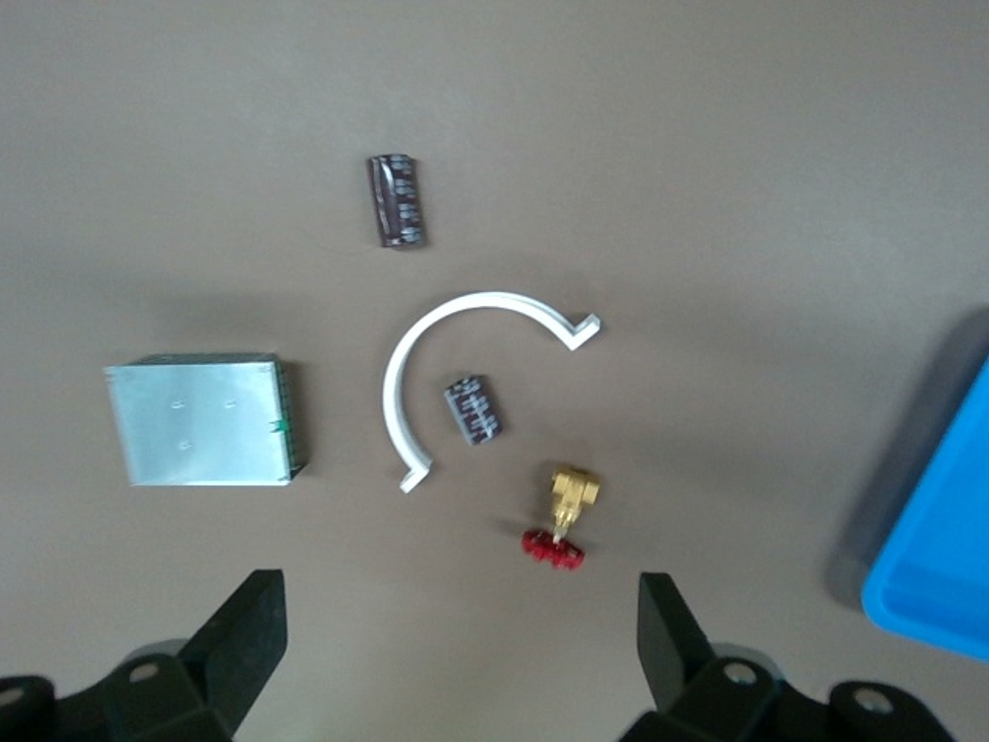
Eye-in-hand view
[request] if the hand moves 370 mm straight ahead, does it still fall short of the grey metal box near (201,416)
(yes/no)
[reply] no
[request] Move the end effector until it points at the grey metal box — how far in each direction, sideways and vertical? Reply in plain English.
[reply] The gripper is lined up with the grey metal box once it moves 216 mm to the left and 7 mm up.
